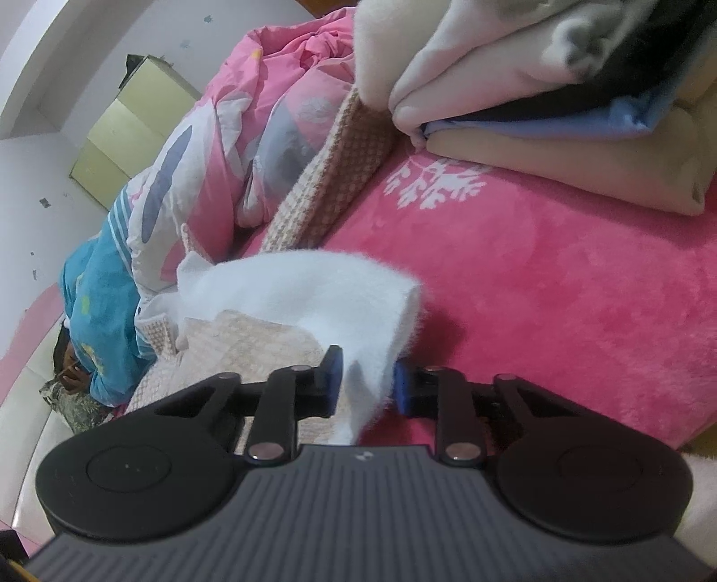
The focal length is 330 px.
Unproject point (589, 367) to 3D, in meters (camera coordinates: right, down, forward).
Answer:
(0.080, 0.026, 0.099)

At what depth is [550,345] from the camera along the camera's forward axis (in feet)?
0.379

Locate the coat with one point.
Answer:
(340,300)

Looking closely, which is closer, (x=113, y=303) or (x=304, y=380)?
(x=304, y=380)

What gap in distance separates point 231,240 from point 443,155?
0.441 m

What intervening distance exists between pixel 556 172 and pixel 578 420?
0.447 ft

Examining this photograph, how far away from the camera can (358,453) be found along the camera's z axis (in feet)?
0.201

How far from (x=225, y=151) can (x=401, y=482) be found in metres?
0.651

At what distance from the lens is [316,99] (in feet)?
1.636

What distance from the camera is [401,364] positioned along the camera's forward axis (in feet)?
0.363

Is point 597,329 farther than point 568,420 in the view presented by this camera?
Yes

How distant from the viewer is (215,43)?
181.3cm

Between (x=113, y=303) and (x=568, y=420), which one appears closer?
(x=568, y=420)

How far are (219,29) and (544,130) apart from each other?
2800 millimetres

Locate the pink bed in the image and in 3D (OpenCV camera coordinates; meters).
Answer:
[559,286], at (0.083, -0.003, 0.127)

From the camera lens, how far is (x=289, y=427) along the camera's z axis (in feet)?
0.222

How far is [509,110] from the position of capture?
0.147 meters

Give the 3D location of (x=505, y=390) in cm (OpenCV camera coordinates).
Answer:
(3.8, 2.6, 8.3)

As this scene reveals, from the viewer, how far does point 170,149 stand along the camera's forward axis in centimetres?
55.3
